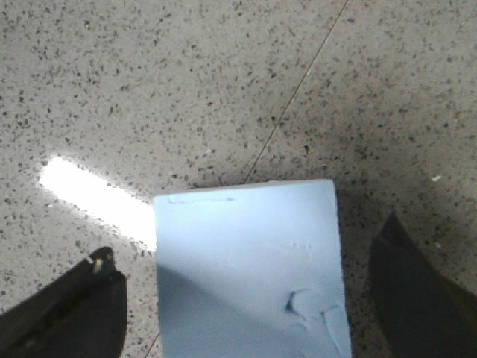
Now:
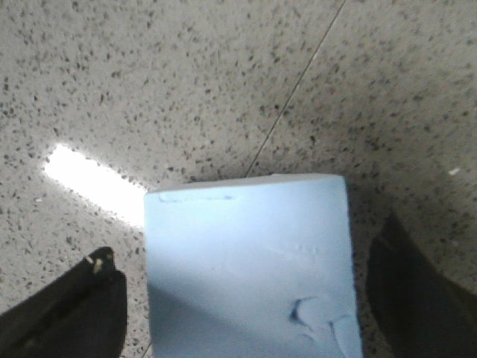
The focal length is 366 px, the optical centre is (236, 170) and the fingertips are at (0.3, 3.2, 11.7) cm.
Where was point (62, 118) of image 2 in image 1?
[74, 128]
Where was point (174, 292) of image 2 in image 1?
[180, 285]
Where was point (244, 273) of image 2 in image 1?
[244, 267]
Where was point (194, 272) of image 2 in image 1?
[199, 267]
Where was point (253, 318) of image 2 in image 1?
[252, 308]
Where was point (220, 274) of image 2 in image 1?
[222, 268]
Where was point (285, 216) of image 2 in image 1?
[281, 216]
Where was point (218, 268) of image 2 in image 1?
[221, 262]
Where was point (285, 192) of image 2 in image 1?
[281, 194]
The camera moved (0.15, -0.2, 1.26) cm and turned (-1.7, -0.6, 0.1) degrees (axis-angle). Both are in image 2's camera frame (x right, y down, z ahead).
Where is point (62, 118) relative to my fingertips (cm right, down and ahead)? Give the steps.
Match in image 1: (74, 128)
Lens distortion: small, but the point shifts too little to triangulate reliably
Depth by eye ≈ 17.3 cm
Right of the camera = (x - centre x) · depth / focal length = (62 - 236) · 17.3 / 366 = -8.2 cm
Down from the camera = (y - centre y) · depth / focal length = (118 - 170) · 17.3 / 366 = -2.5 cm
Offset = (right, down, depth) - fingertips = (-8.2, -2.5, 17.3) - (0.3, 3.2, 11.7) = (-8.5, -5.7, 5.6) cm
Between the fingers? no
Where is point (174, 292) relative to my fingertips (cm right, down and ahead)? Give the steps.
Match in image 1: (180, 285)
Lens distortion: small
With the camera's turn undone = (180, 285) rotated by (1.7, 0.6, -0.1) degrees = (185, 273)
Disparity in y = 273 - 292 = -19 px
Pixels from centre = 273 - 170 = 103 px
Depth = (focal length · move down - pixels from centre · move ahead) / disparity = (366 · (-0.2) - 103 · 1.26) / (-19) = (-73.2 - 129.78) / (-19) = -202.98 / (-19) = 10.7 cm
Right of the camera = (x - centre x) · depth / focal length = (174 - 236) · 10.7 / 366 = -1.8 cm
Down from the camera = (y - centre y) · depth / focal length = (292 - 170) · 10.7 / 366 = 3.6 cm
Offset = (right, down, depth) - fingertips = (-1.8, 3.6, 10.7) - (0.3, 3.2, 11.7) = (-2.1, 0.4, -1.0) cm
Between the fingers? maybe
